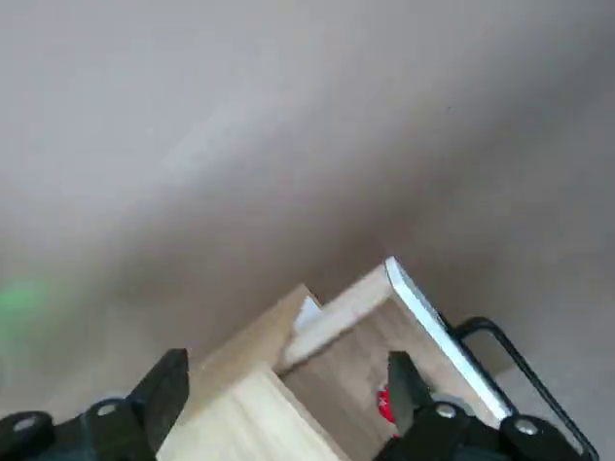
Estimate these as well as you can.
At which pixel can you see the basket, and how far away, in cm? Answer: basket not visible
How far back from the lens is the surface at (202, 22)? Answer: 44.3 centimeters
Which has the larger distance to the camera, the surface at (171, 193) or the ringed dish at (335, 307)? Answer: not in frame
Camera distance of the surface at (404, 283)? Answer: 29.1 centimeters
